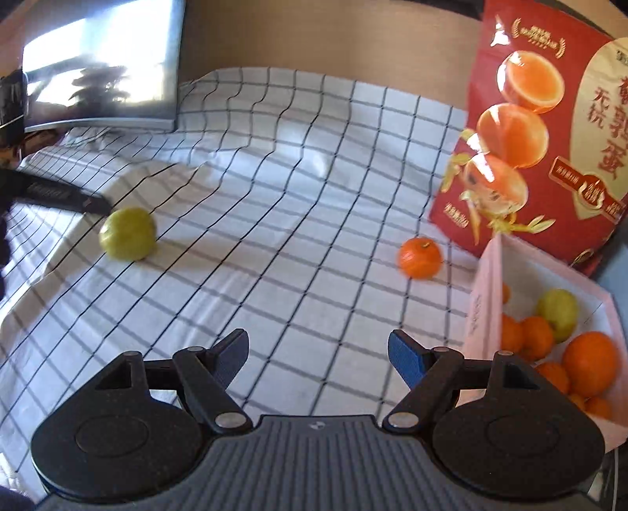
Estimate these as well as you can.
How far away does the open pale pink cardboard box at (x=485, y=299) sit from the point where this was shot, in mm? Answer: 233 millimetres
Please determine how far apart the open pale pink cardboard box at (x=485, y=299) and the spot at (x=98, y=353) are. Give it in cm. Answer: 35.0 centimetres
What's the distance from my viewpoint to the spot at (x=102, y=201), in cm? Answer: 30.1 centimetres
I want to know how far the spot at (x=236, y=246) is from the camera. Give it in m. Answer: 0.316 metres
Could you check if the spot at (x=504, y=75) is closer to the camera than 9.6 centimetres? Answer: no
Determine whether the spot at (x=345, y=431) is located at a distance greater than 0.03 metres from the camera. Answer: yes
